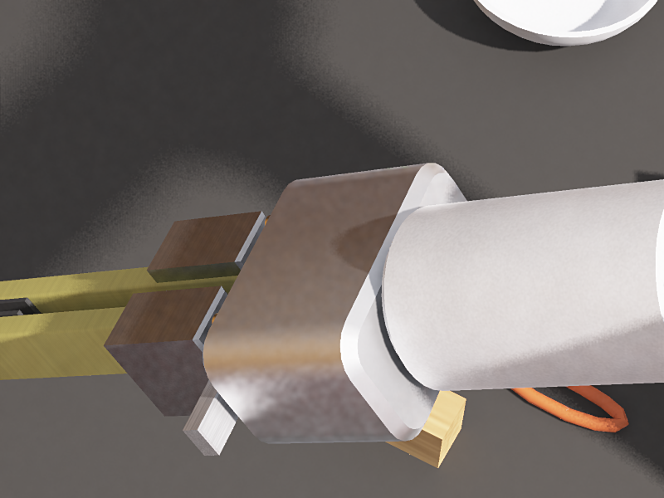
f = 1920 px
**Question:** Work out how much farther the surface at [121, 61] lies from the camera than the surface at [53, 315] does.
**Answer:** 0.338m.

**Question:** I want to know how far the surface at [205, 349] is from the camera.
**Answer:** 0.472m.

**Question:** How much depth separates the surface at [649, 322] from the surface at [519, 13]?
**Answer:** 0.478m.

